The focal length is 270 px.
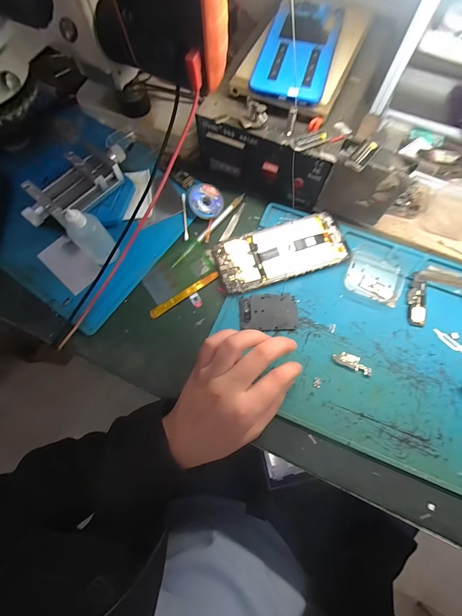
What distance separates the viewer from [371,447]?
0.272 meters

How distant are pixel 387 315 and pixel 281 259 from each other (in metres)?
0.141

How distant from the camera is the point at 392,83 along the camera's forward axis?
0.365m

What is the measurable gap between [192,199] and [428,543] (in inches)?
50.53

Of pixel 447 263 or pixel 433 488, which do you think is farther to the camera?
pixel 447 263

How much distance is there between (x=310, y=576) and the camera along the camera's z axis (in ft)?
1.369

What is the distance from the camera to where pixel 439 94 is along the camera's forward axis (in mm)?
427

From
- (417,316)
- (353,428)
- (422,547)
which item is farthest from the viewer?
(422,547)

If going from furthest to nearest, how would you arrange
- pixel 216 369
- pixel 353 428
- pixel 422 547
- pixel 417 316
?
pixel 422 547 > pixel 417 316 > pixel 353 428 > pixel 216 369

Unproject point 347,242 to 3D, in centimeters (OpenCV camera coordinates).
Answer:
(14.8, -8.3, 33.7)

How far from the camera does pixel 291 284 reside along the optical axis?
12.79 inches

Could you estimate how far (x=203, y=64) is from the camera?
0.706 feet

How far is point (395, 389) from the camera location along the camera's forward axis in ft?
0.950

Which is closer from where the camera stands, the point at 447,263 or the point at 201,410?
the point at 201,410

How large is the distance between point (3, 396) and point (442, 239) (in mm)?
1423

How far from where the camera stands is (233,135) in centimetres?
30.4

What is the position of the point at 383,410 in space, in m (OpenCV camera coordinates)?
(0.163, 0.109, 0.283)

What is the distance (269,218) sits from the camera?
13.93 inches

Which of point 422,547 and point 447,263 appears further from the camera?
point 422,547

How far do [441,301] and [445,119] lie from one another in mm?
350

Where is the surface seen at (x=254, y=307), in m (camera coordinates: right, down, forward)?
(0.027, -0.001, 0.316)

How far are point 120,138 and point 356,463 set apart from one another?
20.04 inches

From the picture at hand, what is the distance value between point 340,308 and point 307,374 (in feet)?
0.295
